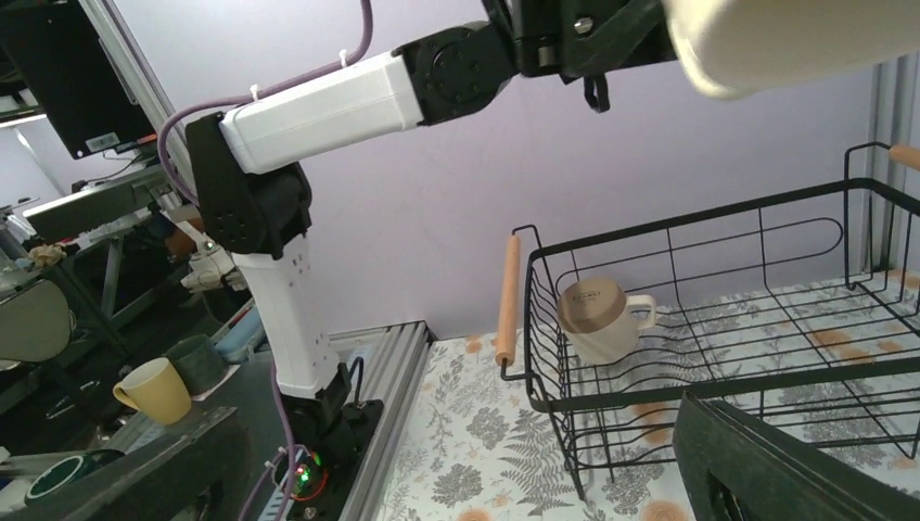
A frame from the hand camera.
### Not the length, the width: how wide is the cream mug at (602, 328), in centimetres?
10.8 cm

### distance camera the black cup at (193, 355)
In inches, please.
34.5 in

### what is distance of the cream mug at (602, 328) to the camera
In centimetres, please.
57.2 cm

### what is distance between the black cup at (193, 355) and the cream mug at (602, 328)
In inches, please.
29.6 in

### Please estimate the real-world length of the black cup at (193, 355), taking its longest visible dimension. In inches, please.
4.2 in

